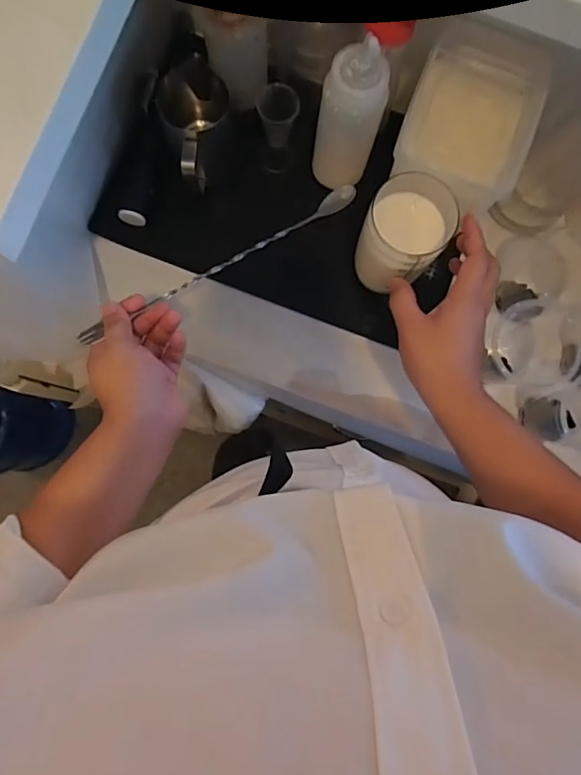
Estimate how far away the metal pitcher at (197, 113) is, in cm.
59.0
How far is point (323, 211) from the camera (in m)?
0.505
